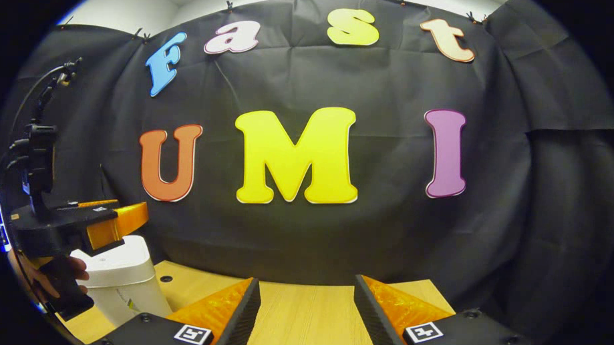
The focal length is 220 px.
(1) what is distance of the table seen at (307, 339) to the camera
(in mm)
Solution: 369
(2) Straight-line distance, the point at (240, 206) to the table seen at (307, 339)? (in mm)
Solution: 471
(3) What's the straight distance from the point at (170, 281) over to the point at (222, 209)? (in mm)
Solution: 387
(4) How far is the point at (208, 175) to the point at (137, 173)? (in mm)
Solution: 342
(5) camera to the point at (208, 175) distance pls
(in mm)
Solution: 622
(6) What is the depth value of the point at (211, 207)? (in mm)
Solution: 622
